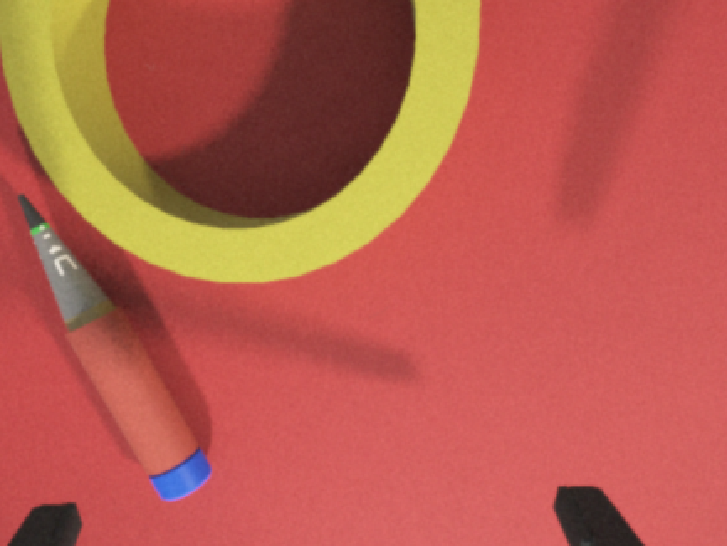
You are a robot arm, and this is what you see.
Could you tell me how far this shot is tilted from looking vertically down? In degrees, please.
11°
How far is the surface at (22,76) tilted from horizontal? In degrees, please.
0°
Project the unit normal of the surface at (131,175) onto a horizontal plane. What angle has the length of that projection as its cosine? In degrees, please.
0°
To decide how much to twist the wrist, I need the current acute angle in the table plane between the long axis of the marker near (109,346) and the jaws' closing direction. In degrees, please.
65°
